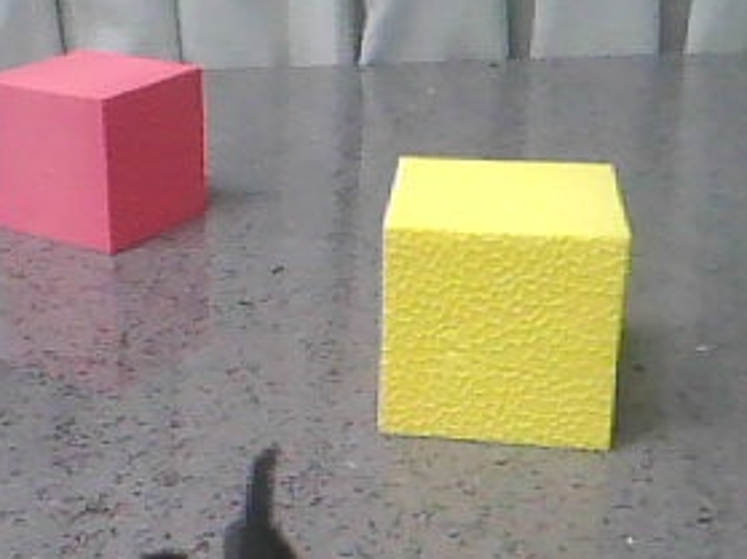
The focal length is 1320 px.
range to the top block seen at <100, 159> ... 47.6cm
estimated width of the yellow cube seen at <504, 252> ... 5.8cm
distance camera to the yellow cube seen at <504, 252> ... 32.7cm
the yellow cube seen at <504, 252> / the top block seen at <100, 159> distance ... 19.0cm
